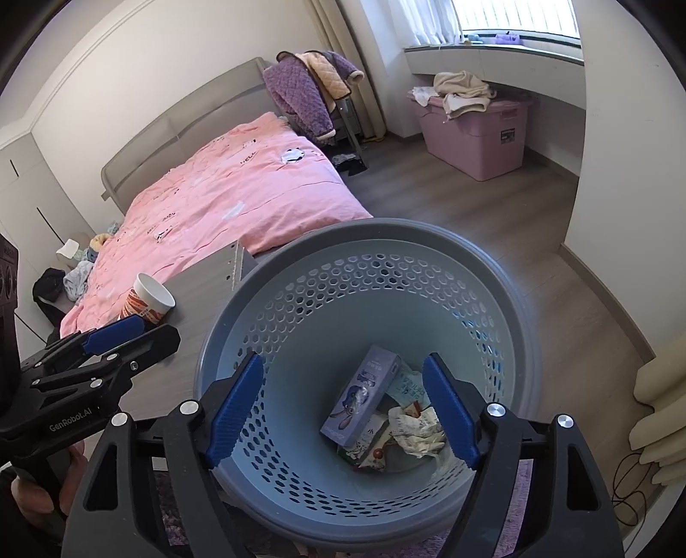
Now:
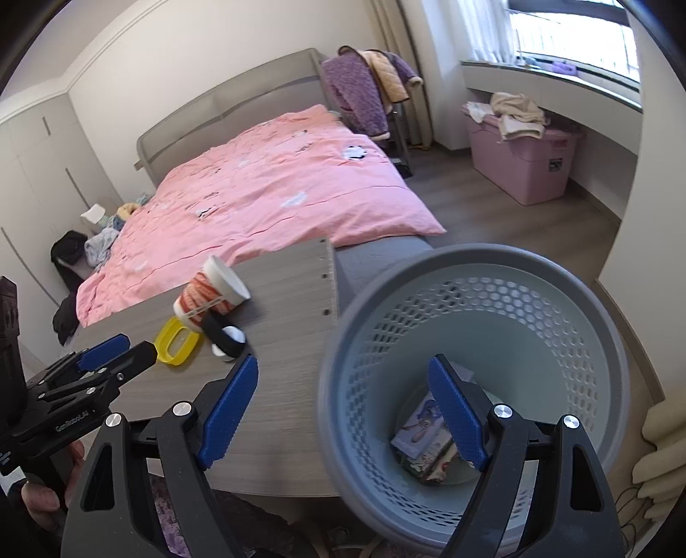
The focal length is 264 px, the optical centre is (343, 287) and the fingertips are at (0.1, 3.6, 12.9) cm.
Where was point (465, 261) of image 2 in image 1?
[352, 239]
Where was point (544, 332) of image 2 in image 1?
[453, 307]
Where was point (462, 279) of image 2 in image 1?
[352, 257]
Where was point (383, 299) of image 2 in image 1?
[262, 287]
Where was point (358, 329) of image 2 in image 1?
[234, 319]
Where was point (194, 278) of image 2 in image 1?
[128, 295]
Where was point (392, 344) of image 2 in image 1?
[287, 332]
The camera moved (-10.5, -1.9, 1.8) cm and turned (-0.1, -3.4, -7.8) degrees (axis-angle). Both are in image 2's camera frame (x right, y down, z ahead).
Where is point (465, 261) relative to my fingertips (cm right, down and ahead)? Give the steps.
In image 1: (352, 239)
Lens distortion: too large to triangulate
Depth by eye ~ 23.7 cm
Right of the camera ~ 11.9 cm
Down from the camera ~ -2.6 cm
From the fingertips = (right, down, depth) - fingertips = (11.9, -2.6, 23.7) - (0.1, 3.6, 12.9) = (11.8, -6.2, 10.8) cm
Would the fingertips close on that exact spot? no
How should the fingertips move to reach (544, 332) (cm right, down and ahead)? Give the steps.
In image 1: (453, 307)
Lens distortion: too large to triangulate
Depth by eye ~ 22.5 cm
Right of the camera ~ 22.1 cm
Down from the camera ~ 5.0 cm
From the fingertips = (right, down, depth) - fingertips = (22.1, 5.0, 22.5) - (0.1, 3.6, 12.9) = (22.0, 1.4, 9.6) cm
Would the fingertips close on that exact spot? no
